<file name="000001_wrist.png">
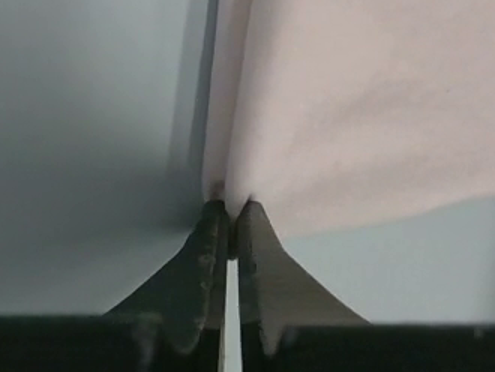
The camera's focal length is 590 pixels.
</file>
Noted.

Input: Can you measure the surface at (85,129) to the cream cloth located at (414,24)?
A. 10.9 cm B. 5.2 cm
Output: A
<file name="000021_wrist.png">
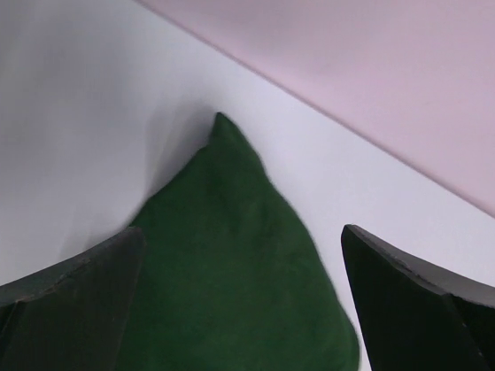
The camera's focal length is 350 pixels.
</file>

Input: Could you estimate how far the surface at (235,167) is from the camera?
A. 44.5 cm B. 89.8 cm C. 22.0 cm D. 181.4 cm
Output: C
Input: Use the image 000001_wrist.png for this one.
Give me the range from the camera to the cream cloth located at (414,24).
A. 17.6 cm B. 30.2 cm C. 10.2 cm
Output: A
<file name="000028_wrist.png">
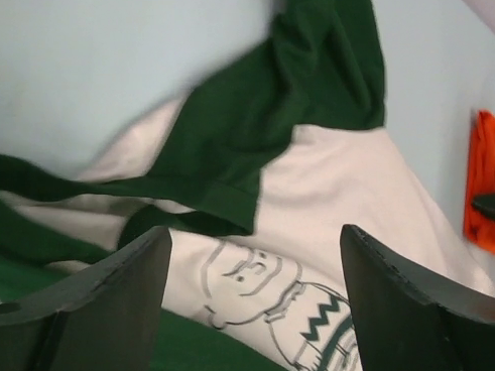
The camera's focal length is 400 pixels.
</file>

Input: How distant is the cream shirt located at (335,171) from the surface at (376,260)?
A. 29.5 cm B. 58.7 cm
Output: A
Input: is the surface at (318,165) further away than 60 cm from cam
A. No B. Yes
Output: A
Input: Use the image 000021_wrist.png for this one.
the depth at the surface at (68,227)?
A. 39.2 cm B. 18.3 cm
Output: B
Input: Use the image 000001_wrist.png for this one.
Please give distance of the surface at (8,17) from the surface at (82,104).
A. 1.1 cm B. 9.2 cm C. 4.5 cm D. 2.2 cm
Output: D
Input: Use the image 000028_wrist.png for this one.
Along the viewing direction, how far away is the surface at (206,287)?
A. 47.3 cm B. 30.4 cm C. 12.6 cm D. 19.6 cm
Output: B
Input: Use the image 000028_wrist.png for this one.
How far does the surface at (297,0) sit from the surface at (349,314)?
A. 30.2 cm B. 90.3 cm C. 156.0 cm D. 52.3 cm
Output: A
